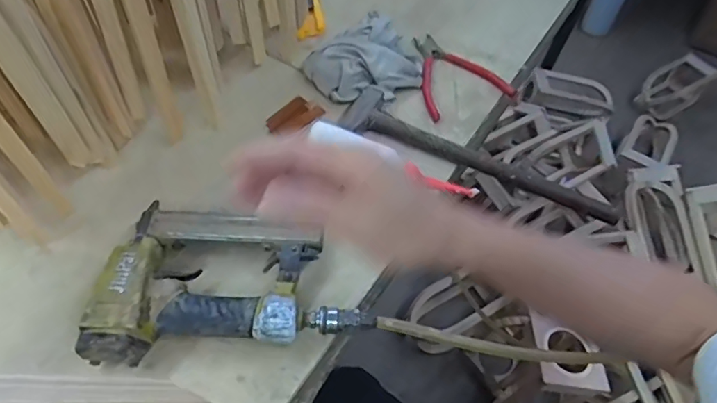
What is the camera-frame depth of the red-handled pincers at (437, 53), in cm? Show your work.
Edges: (428, 113), (516, 89)
Real size across the line of sight: about 11.9 cm
Apparent size = sqrt((516 - 428)^2 + (113 - 89)^2) = 91 px
Focal length: about 500 px
Depth = focal length * real size / apparent size = 500 * 11.9 / 91 = 65.4 cm
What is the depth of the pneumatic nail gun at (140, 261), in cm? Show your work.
Edges: (76, 351), (322, 237)
Real size across the line of sight: about 24.1 cm
Apparent size = sqrt((322 - 76)^2 + (351 - 237)^2) = 271 px
Depth = focal length * real size / apparent size = 500 * 24.1 / 271 = 44.5 cm
